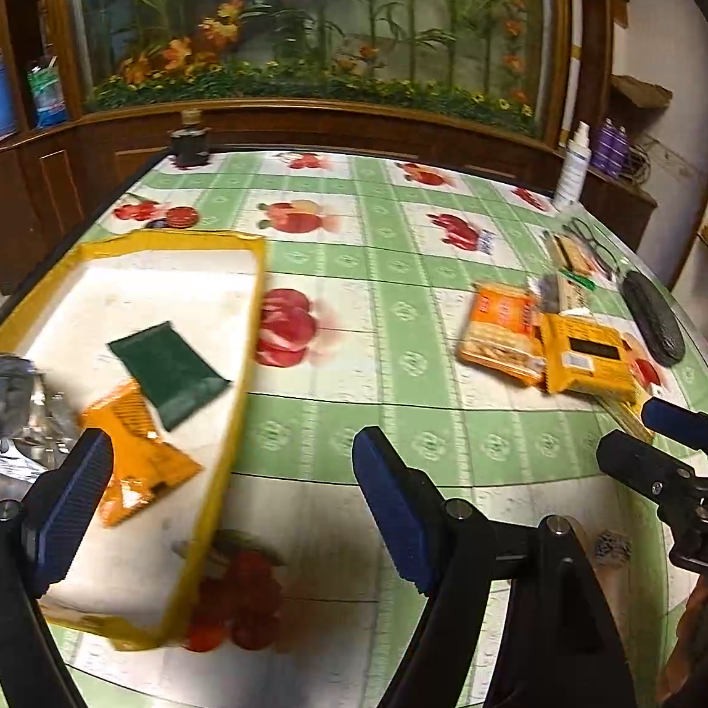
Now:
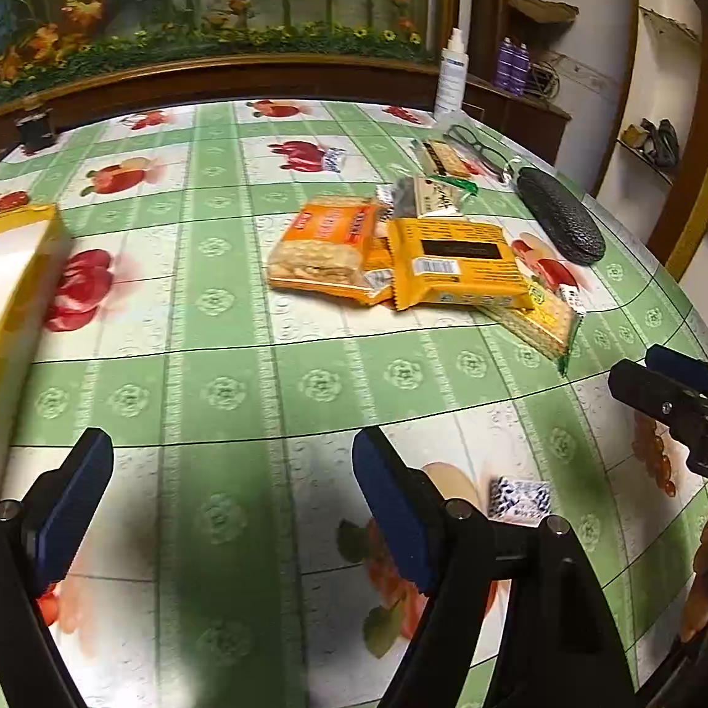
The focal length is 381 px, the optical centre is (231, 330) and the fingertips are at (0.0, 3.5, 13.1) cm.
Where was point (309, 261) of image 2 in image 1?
[497, 344]
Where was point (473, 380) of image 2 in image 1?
[591, 455]
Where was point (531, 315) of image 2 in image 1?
[633, 408]
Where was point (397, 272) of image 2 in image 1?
[549, 361]
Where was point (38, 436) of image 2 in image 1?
[260, 466]
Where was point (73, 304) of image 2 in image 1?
[279, 341]
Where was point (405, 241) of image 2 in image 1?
[556, 335]
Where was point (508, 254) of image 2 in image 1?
[624, 356]
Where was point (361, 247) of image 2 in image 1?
[530, 337]
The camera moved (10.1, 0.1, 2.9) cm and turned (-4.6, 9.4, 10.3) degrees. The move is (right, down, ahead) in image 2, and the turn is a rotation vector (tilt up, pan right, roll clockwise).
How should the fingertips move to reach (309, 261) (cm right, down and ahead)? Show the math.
Same point in image 1: (497, 344)
Lens distortion: too large to triangulate
Depth ~ 21.6 cm
Right of the camera = (x - centre x) * depth / focal length = (309 - 231) * 21.6 / 381 = 4.4 cm
Down from the camera = (y - centre y) * depth / focal length = (261 - 330) * 21.6 / 381 = -3.9 cm
From the fingertips = (right, down, depth) - fingertips = (4.4, -3.9, 21.6) - (0.0, 3.5, 13.1) = (4.4, -7.4, 8.5) cm
Between the fingers? no
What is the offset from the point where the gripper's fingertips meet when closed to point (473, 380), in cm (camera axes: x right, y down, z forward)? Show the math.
Same point in image 1: (591, 455)
Lens distortion: too large to triangulate
Depth ~ 19.0 cm
Right of the camera ~ 14.3 cm
Down from the camera ~ 2.9 cm
From the fingertips = (right, down, depth) - fingertips = (14.3, 2.9, 19.0) - (0.0, 3.5, 13.1) = (14.3, -0.6, 5.9) cm
Between the fingers? no
